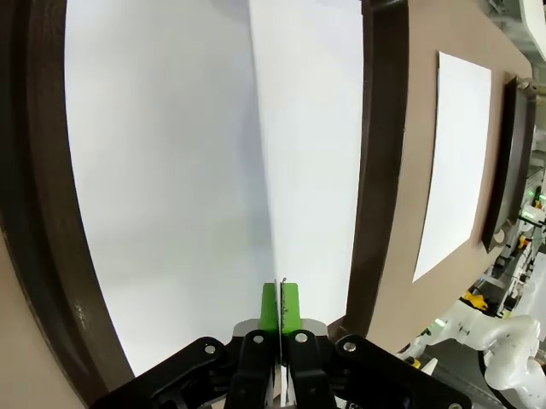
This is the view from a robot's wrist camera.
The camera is 6.8 inches above the tabletop.
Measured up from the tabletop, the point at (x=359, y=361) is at 5.3 inches.
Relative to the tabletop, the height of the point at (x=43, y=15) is 0.0 inches.
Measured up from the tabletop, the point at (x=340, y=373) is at 5.1 inches.
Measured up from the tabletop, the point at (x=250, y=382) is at 4.9 inches.
